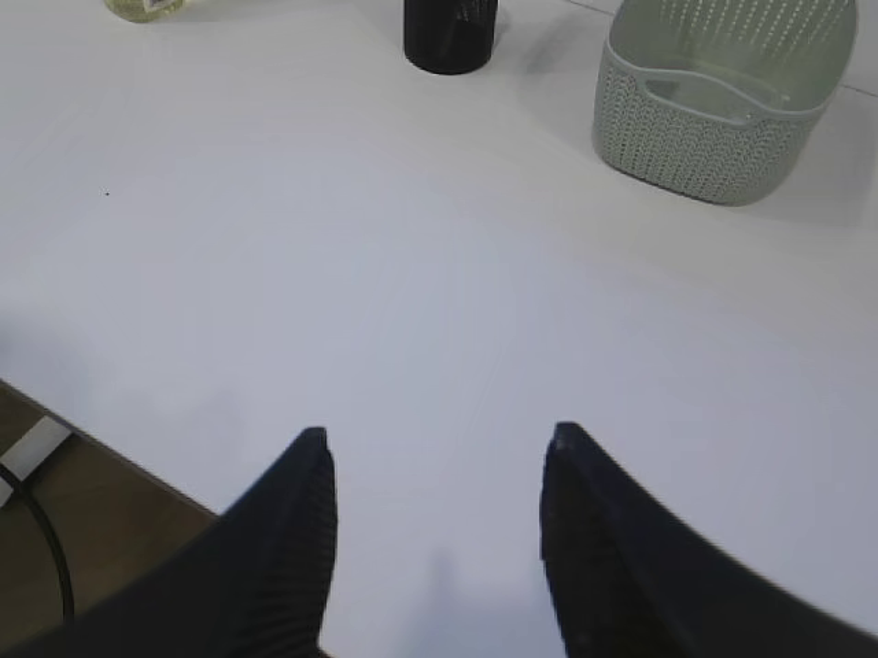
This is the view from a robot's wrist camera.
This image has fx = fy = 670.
1. To center the green basket seen at (718, 88) on the gripper's axis, what sideways and vertical motion is required? Answer in metres.
About 0.181 m right and 0.021 m up.
2. Work out how far the green basket seen at (718, 88) is from the camera's viewpoint. Answer in metres.
I'd say 0.420 m.
